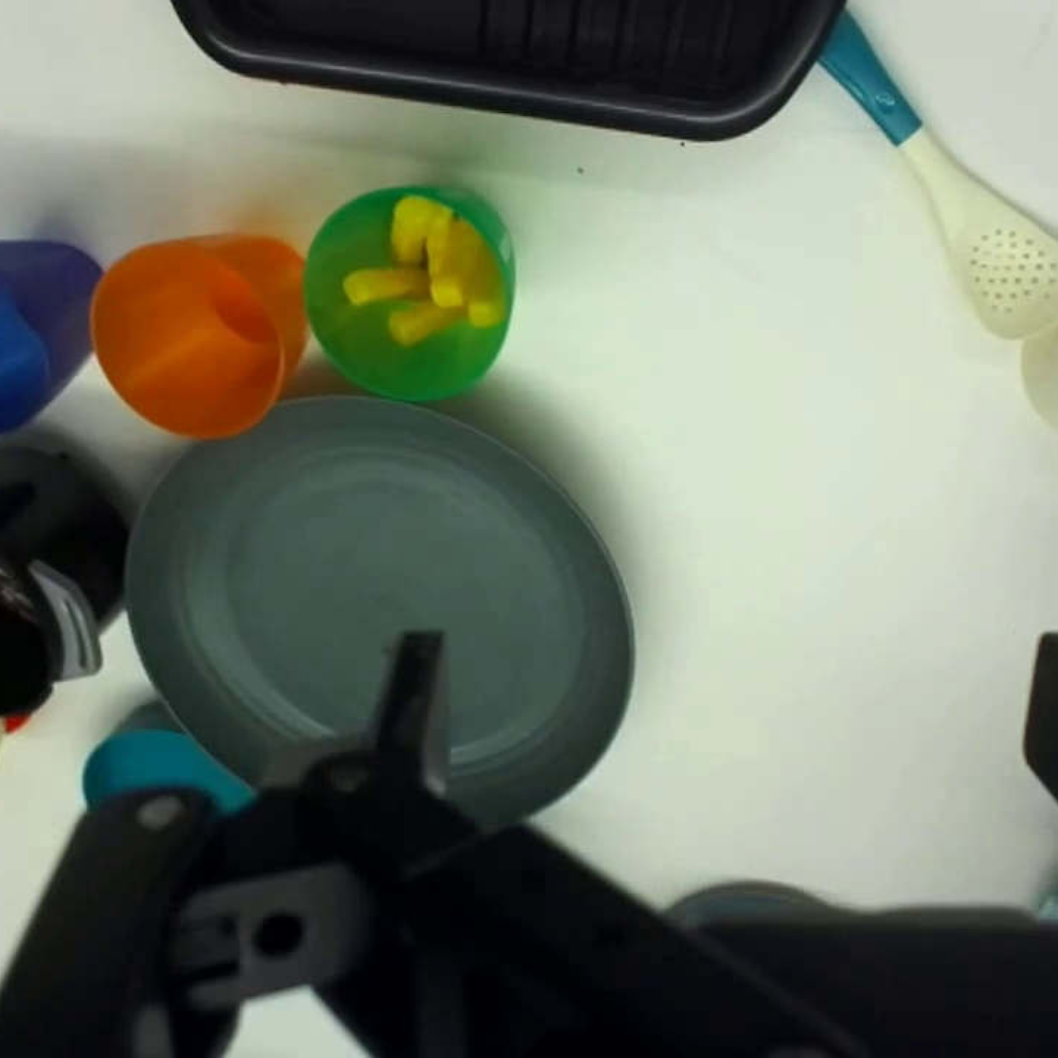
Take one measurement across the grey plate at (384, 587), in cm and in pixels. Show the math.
Actual size ~ 25.0 cm
Edge pixels: (127, 557), (634, 646)
Size in the image = sqrt((634 - 127)**2 + (646 - 557)**2) = 515 px
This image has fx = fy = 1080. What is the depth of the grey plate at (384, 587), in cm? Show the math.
Depth = focal length * actual size / size in the image = 1080 * 25.0 / 515 = 52.4 cm
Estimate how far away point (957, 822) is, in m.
0.553
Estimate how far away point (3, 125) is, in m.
0.457
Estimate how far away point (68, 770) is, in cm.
65.2
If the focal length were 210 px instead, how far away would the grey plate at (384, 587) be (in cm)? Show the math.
Depth = focal length * actual size / size in the image = 210 * 25.0 / 515 = 10.2 cm
